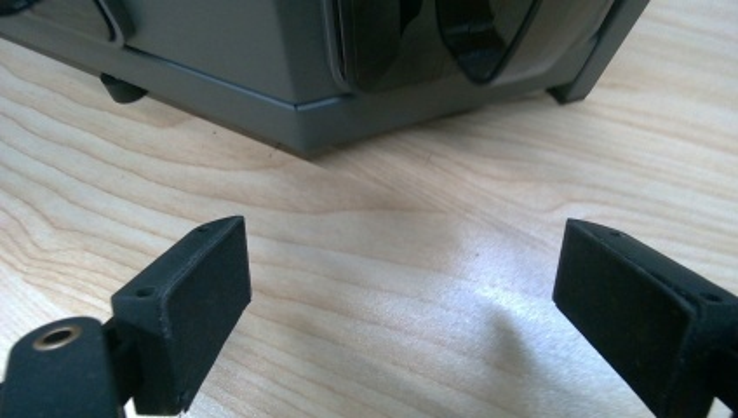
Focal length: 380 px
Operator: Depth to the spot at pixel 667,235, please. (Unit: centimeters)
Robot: 9.9 centimeters
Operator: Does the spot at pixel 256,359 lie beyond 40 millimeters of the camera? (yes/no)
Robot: yes
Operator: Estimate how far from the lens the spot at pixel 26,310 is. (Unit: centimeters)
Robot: 9.4 centimeters
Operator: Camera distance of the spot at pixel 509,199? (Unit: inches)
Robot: 4.2 inches
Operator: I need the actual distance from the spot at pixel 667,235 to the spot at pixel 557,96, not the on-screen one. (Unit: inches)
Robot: 2.1 inches
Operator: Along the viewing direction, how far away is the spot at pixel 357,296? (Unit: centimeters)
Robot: 9.5 centimeters
